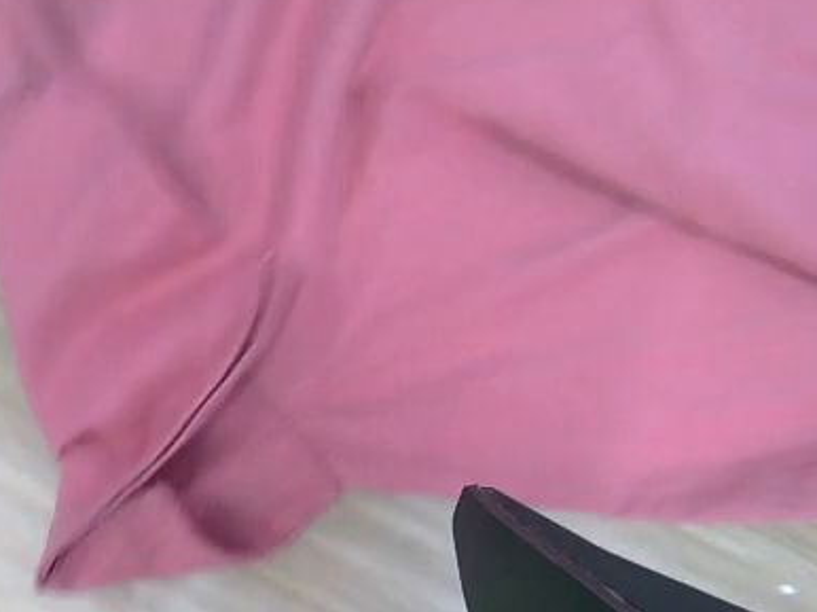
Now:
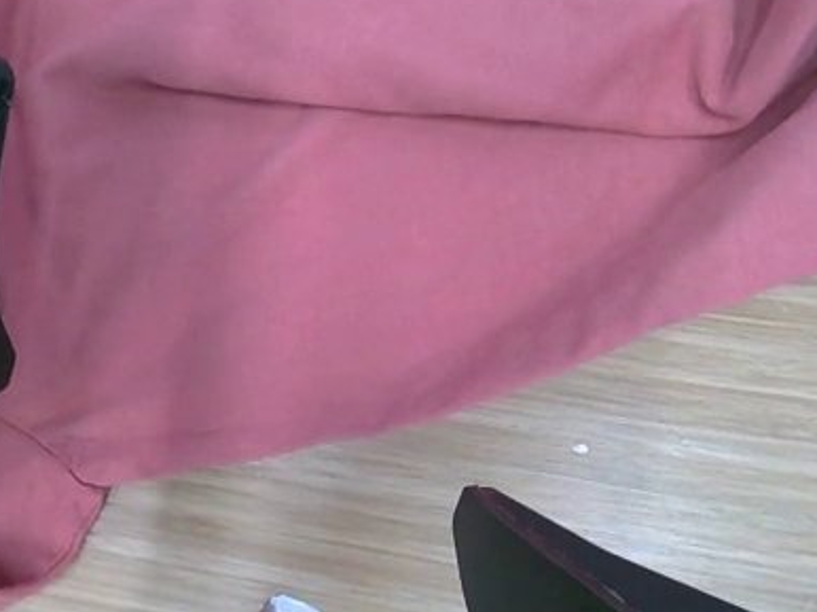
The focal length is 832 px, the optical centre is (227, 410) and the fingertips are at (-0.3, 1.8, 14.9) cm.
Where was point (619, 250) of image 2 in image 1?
out of view
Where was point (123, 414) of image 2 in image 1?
[378, 425]
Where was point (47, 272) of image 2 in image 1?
[342, 269]
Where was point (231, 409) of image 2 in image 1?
[481, 453]
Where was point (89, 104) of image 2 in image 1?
[429, 132]
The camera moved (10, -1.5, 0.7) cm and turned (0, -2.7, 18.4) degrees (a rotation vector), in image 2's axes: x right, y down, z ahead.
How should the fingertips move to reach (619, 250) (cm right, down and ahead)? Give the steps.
Same point in image 1: out of view, so can't triangulate
Depth by eye ≈ 25.9 cm
Right of the camera = (x - centre x) × depth / focal length = (619 - 227) × 25.9 / 832 = 12.2 cm
Down from the camera = (y - centre y) × depth / focal length = (250 - 410) × 25.9 / 832 = -5.0 cm
Offset = (right, down, depth) - fingertips = (12.2, -5.0, 25.9) - (-0.3, 1.8, 14.9) = (12.5, -6.8, 11.0) cm
Is that point where the fingertips would close? no
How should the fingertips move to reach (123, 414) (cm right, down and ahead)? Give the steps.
Same point in image 1: (378, 425)
Lens distortion: small
With the camera's turn undone = (378, 425) rotated by (0, 2.7, -18.4) degrees = (415, 370)
Disparity in x = 415 - 123 = 292 px
Pixels from centre = 415 - 227 = 188 px
Depth = (focal length × move right - pixels from centre × move ahead) / disparity = (832 × 10 - 188 × 0.7) / 292 = (8320 - 131.6) / 292 = 8188.4 / 292 = 28.0 cm
Right of the camera = (x - centre x) × depth / focal length = (123 - 227) × 28.0 / 832 = -3.5 cm
Down from the camera = (y - centre y) × depth / focal length = (414 - 410) × 28.0 / 832 = 0.1 cm
Offset = (right, down, depth) - fingertips = (-3.5, 0.1, 28.0) - (-0.3, 1.8, 14.9) = (-3.2, -1.7, 13.1) cm
Is that point where the fingertips would close? no
